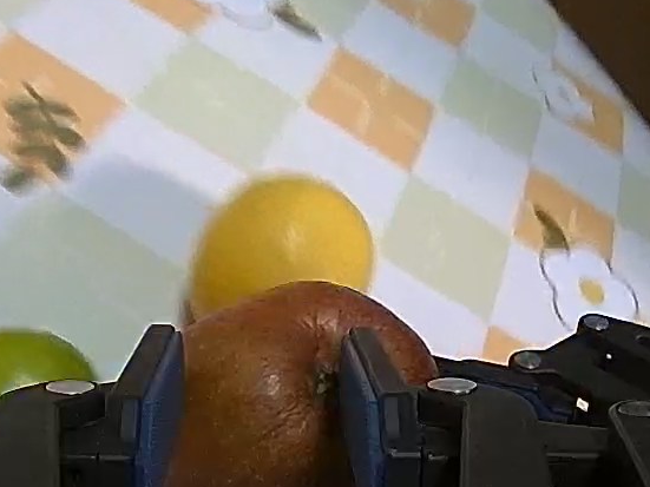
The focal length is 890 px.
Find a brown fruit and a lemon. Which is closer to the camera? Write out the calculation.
Brown fruit: at (258, 458), depth ≈ 15.3 cm
Lemon: at (284, 229), depth ≈ 25.8 cm
Compare the depths: 15.3 < 25.8
Closer: brown fruit
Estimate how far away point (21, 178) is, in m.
0.29
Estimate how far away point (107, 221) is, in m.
0.29
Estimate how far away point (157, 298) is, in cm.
28.3
